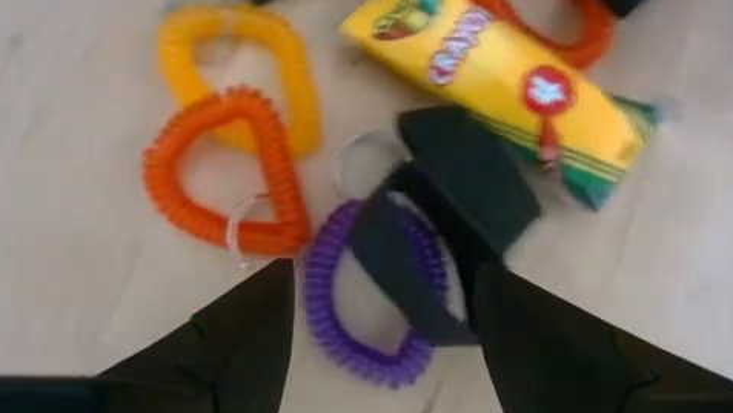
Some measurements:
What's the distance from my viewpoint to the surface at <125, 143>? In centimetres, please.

15 cm

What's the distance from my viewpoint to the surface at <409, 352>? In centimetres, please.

15 cm

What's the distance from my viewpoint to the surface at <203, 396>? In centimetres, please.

5 cm

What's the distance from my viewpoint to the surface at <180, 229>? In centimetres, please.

15 cm

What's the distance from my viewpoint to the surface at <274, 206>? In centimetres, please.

15 cm

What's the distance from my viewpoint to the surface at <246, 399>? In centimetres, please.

7 cm

